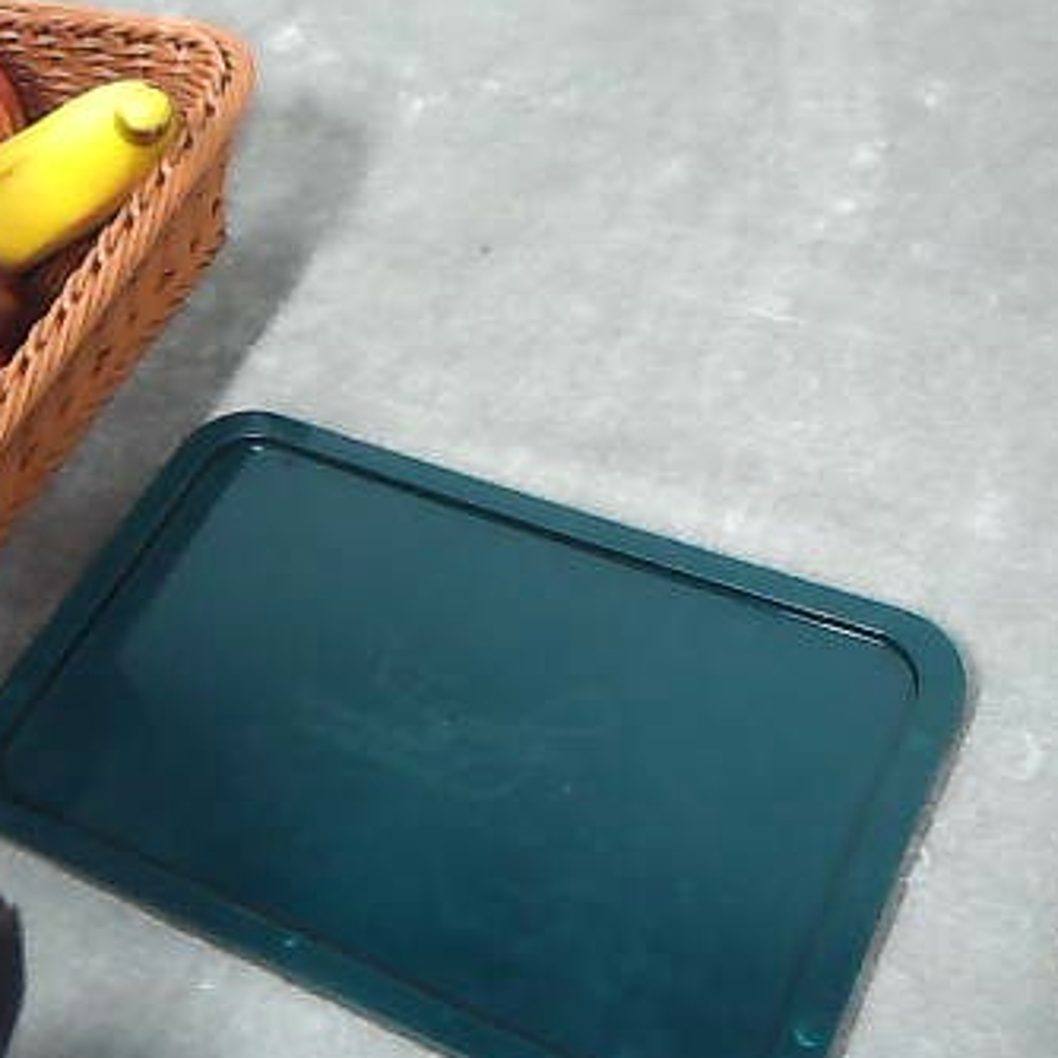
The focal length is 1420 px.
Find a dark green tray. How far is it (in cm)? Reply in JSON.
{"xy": [559, 787], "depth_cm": 39.7}
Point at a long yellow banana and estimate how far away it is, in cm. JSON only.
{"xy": [58, 178], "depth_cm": 48.0}
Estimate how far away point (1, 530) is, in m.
0.473
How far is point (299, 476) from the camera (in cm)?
47.4
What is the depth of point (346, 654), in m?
0.433
